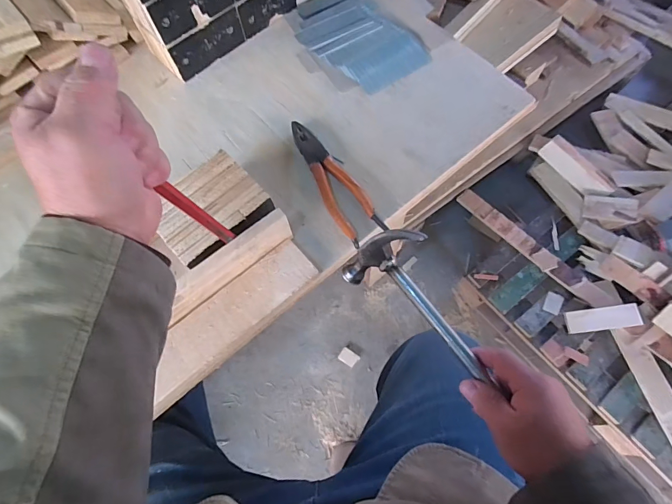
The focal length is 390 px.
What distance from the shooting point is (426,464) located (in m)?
0.448

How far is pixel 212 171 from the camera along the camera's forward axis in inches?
17.81

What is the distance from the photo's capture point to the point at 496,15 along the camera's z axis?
37.74 inches

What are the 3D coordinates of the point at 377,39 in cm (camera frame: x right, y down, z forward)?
(6.2, -32.0, 58.6)

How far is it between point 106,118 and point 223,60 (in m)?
0.425

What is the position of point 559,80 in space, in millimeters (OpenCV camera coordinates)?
(631, -486, 1102)

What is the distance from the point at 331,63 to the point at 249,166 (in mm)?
204

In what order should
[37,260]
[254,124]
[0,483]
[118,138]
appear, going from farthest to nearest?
[254,124]
[118,138]
[37,260]
[0,483]

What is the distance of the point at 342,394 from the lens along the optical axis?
39.32 inches

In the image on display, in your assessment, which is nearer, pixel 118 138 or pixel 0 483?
pixel 0 483

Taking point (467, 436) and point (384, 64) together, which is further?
point (384, 64)

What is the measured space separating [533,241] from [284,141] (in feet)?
2.400

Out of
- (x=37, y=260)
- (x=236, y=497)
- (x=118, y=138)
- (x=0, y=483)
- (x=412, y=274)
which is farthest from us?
(x=412, y=274)

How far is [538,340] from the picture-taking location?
0.906 meters

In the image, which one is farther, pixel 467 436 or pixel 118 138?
pixel 467 436

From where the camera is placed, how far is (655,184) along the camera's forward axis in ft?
3.067

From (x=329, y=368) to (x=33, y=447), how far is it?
2.869 feet

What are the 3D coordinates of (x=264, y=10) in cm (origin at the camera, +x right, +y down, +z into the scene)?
(-11.0, -37.1, 59.6)

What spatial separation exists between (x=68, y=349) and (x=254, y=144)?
0.385m

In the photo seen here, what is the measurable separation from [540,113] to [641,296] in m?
0.544

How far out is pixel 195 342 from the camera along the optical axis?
0.423 metres

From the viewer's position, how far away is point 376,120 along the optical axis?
0.536 m

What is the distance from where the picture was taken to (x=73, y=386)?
211mm
